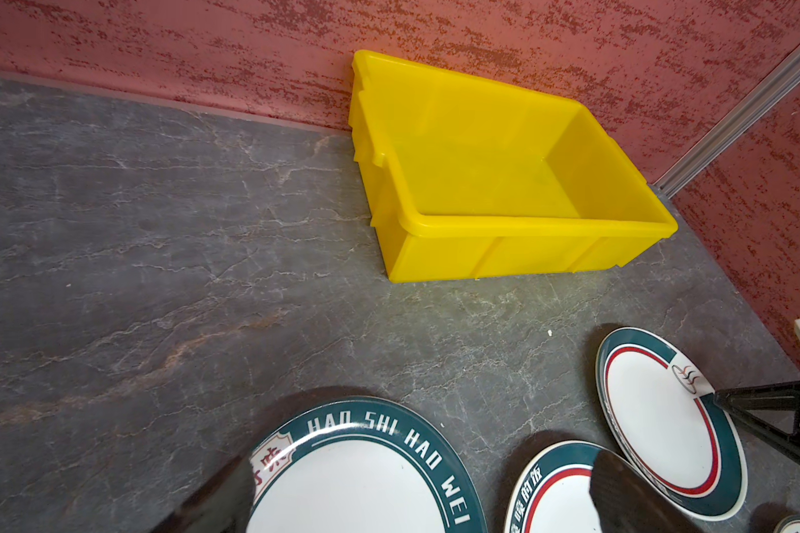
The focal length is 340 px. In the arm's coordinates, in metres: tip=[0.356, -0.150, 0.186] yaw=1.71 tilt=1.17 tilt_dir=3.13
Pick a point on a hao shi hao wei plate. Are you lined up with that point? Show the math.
Hao shi hao wei plate: at (367, 505)
Spot straight below the gripper: (332, 526)
Gap right in the picture ~ 0.022 m
Gap up in the picture ~ 0.012 m
Picture right, in the arm's axes = (cos(yaw), sin(yaw)) = (cos(1.71), sin(1.71)) = (-0.139, 0.990)
Picture up, in the arm's axes = (-sin(yaw), cos(yaw)) = (-0.990, -0.139)
Move = gap right * picture right + gap up * picture up = 0.022 * (-0.139, 0.990) + 0.012 * (-0.990, -0.139) = (-0.015, 0.020) m
Goal = tip + move = (0.356, -0.150) + (-0.015, 0.020) = (0.341, -0.130) m
Distance to move = sqrt((-0.015)**2 + 0.020**2) = 0.025 m
Lined up (within 0.02 m)? 0.025 >= 0.02, so no
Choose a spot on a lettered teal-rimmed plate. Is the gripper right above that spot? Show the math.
Lettered teal-rimmed plate: at (675, 434)
Spot straight below the gripper: (332, 526)
Gap right in the picture ~ 0.353 m
Gap up in the picture ~ 0.087 m
Picture right, in the arm's axes = (cos(yaw), sin(yaw)) = (cos(1.71), sin(1.71)) = (-0.139, 0.990)
Picture up, in the arm's axes = (-sin(yaw), cos(yaw)) = (-0.990, -0.139)
Move = gap right * picture right + gap up * picture up = 0.353 * (-0.139, 0.990) + 0.087 * (-0.990, -0.139) = (-0.135, 0.337) m
Goal = tip + move = (0.356, -0.150) + (-0.135, 0.337) = (0.221, 0.187) m
Distance to move = sqrt((-0.135)**2 + 0.337**2) = 0.363 m
Lined up (within 0.02 m)? 0.363 >= 0.02, so no
